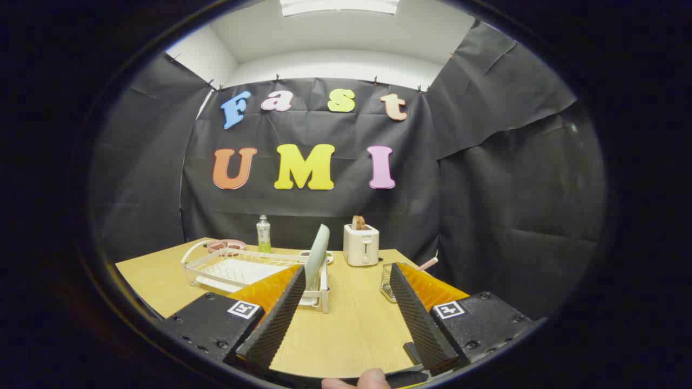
Input: Where along the depth axis is the surface at [319, 314], counting from the camera? Report lengths in cm. A rough figure will do. Write numbers in words.
Output: Thirty centimetres.
Input: nearer the camera? the surface at [203, 185] or the dish rack located at [238, 270]
Output: The dish rack located at [238, 270].
Input: If I'm looking through this camera, how far away is the pink bowl-like dish located at [226, 243]? Report lengths in cm. A rough figure will do. Write numbers in words.
Output: Sixty-eight centimetres.
Input: How far back from the lens is the white toaster located at [360, 245]? Report lengths in cm. A rough figure will do. Write numbers in words.
Output: Sixty-four centimetres.
Input: How far is the white toaster located at [360, 245] away from the pink bowl-like dish located at [226, 243]? Report lengths in cm. A rough figure will do. Write numbers in words.
Output: Sixty-seven centimetres.
Input: Tell me the distance between the dish rack located at [238, 270] and the surface at [294, 165]. Report lengths in cm. A rough figure will do. Write numbers in words.
Output: Seventy-one centimetres.
Input: What depth would a depth sensor at the camera report for the surface at [362, 134]? Report lengths in cm. A rough figure will do. Write numbers in words.
Output: One hundred one centimetres.
Input: How far away from the viewer does the surface at [264, 191] sit? Report lengths in cm. A rough figure will do. Write numbers in words.
Output: Ninety centimetres.
